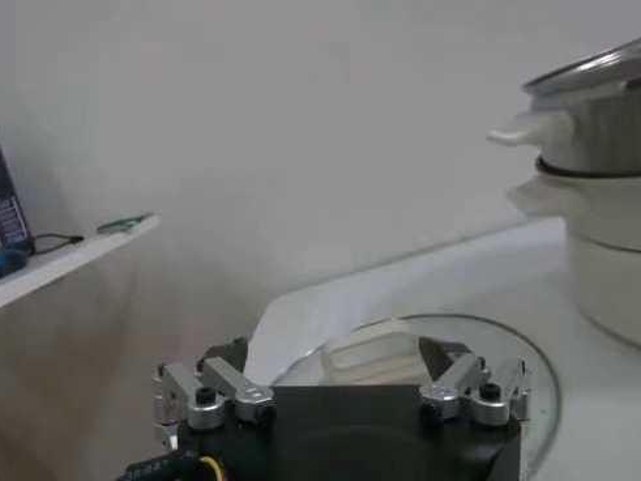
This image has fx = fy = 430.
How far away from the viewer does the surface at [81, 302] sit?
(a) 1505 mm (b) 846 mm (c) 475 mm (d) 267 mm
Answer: b
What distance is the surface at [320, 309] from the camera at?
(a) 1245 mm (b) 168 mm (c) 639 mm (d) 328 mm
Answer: c
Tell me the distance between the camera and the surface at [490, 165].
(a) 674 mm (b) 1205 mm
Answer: a
